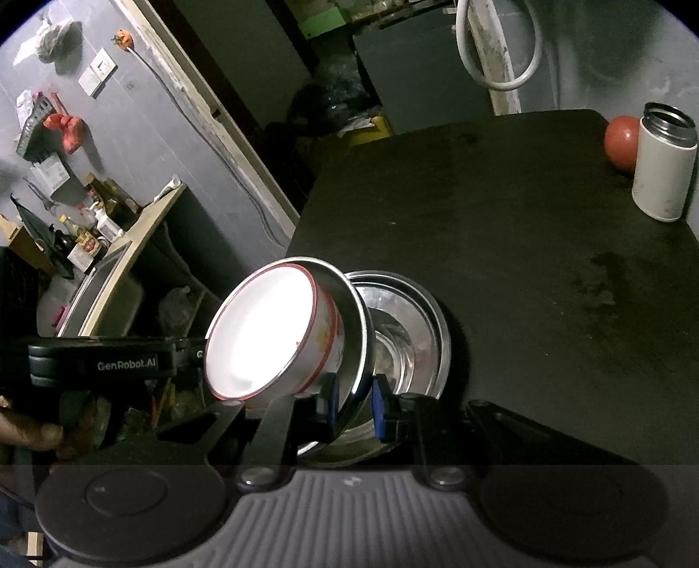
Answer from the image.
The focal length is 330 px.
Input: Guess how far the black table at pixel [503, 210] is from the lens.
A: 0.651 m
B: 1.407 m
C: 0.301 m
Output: C
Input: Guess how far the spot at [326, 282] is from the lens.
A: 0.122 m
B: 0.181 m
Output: B
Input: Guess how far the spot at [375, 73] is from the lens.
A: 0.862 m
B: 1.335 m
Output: A
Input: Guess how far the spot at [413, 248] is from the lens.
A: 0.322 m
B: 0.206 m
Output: A
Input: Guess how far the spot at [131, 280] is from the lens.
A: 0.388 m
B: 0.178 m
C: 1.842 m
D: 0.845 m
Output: D
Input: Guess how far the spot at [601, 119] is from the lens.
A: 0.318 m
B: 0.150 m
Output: A
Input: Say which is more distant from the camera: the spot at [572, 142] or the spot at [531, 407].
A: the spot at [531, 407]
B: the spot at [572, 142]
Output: B
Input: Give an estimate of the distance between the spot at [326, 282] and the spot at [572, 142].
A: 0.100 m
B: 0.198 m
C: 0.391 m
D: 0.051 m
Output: C
